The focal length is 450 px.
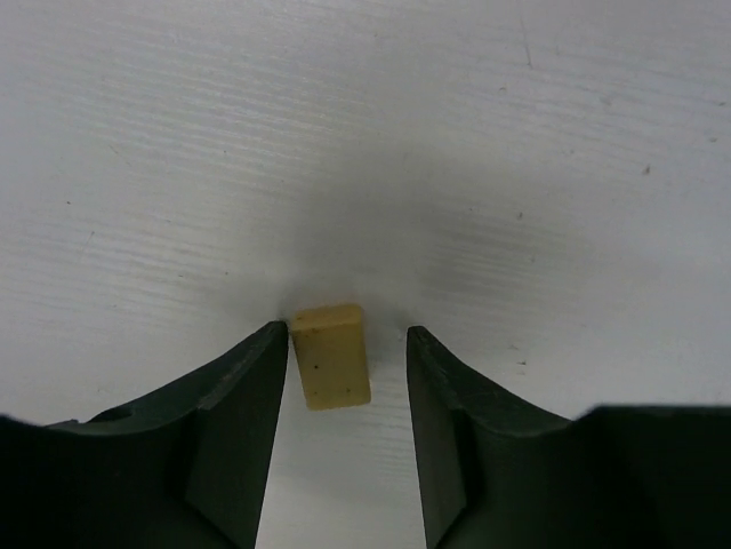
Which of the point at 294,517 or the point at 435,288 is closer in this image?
the point at 435,288

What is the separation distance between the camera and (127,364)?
0.154m

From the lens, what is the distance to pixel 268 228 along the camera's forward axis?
137mm

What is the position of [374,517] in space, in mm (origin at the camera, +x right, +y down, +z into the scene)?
(6, 100, 188)

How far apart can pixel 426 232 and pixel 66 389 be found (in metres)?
0.137

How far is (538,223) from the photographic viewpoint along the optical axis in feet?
0.458

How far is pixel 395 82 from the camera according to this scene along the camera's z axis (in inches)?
4.81

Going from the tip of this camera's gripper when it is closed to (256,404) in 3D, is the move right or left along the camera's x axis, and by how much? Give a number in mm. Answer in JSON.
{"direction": "left", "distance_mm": 19}

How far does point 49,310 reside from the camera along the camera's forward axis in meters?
0.145

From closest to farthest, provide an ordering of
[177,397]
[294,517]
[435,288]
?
[177,397]
[435,288]
[294,517]

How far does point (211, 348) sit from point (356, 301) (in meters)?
0.052

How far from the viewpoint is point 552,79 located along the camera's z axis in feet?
0.404

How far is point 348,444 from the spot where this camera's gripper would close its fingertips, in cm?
5.1

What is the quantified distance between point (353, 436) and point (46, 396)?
0.367 ft

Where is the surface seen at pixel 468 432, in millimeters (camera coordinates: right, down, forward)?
(15, 21, 63)

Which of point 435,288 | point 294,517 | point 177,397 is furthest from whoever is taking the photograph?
point 294,517

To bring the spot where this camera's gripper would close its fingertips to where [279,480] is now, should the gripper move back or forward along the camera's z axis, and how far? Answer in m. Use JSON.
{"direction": "forward", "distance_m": 0.028}

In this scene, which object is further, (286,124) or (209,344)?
(209,344)

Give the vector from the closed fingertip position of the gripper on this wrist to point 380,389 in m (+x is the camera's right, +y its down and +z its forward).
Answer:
(0.013, 0.022, 0.013)

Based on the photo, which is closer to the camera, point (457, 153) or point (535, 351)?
point (457, 153)

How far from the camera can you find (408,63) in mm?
120

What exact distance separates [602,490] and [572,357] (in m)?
0.138

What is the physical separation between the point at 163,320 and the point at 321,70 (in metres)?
0.093

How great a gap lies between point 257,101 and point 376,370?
0.095 m

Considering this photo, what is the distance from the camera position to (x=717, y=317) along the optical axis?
155 mm

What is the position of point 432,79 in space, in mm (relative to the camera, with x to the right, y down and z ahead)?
(20, -56, 122)

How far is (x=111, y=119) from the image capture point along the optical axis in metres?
0.123
